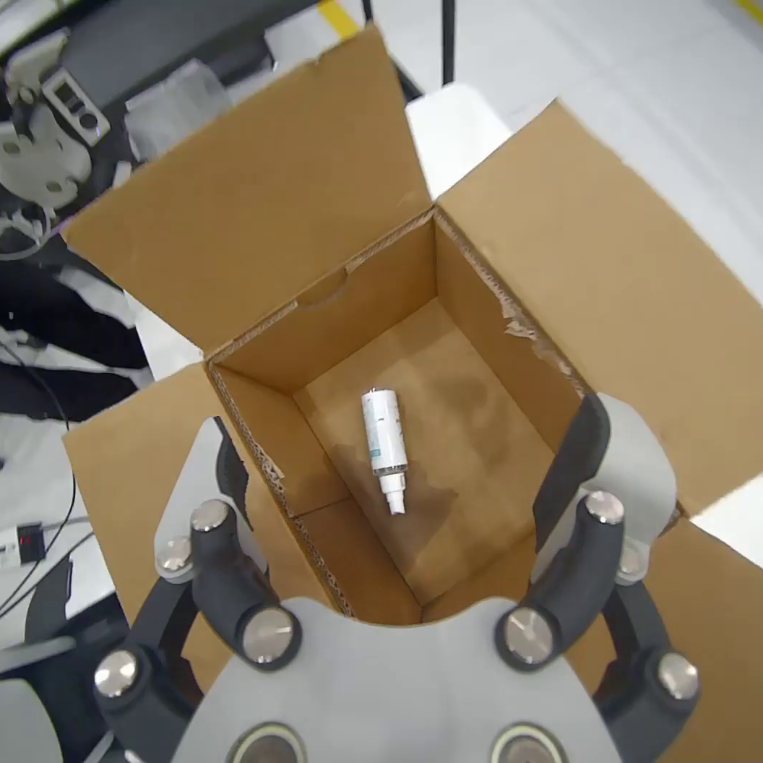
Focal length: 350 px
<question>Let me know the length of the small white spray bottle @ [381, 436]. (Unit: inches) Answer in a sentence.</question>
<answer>A ruler laid along the small white spray bottle @ [381, 436] would read about 5.2 inches.</answer>
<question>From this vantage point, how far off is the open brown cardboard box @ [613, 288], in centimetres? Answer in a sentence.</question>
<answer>Along the camera's viewing axis, the open brown cardboard box @ [613, 288] is 24.2 centimetres out.</answer>
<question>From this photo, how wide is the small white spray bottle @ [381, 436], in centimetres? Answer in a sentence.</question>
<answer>For the small white spray bottle @ [381, 436], the width is 3.8 centimetres.</answer>
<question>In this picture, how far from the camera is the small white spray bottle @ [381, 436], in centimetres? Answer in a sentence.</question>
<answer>The estimated depth of the small white spray bottle @ [381, 436] from the camera is 37.2 centimetres.</answer>
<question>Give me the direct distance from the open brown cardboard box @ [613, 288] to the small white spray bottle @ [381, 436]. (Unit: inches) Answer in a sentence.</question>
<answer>The direct distance between the open brown cardboard box @ [613, 288] and the small white spray bottle @ [381, 436] works out to 9.9 inches.</answer>
